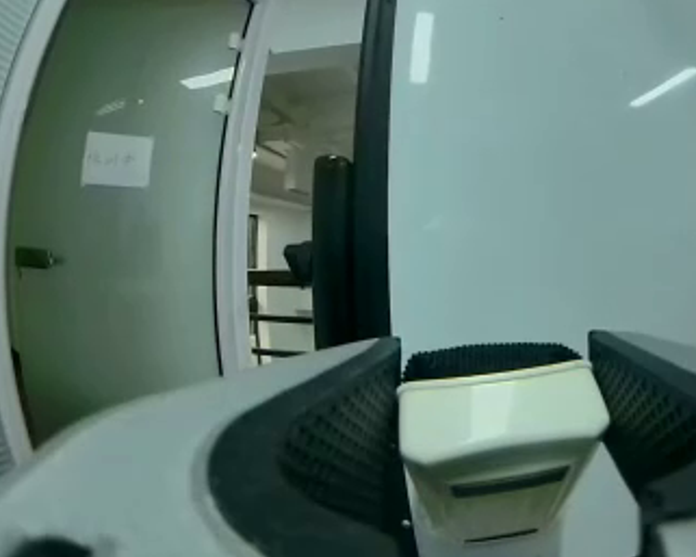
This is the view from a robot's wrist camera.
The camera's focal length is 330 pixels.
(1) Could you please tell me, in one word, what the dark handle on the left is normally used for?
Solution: Opening
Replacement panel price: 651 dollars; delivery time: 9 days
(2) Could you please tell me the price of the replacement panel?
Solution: 651 dollars
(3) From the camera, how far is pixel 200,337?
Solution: Looks like 154.0cm.
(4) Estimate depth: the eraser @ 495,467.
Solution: 6.9cm.
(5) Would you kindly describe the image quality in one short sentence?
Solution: The picture is rather soft and has a greenish tint.
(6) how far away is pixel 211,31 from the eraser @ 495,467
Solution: I get 177.3cm.
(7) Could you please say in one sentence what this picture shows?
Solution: A gripper holds a white block with a black ridged pad near a glossy pale board, with a frosted glass door bearing a paper sign to the left.
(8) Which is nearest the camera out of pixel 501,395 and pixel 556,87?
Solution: Closer: pixel 501,395
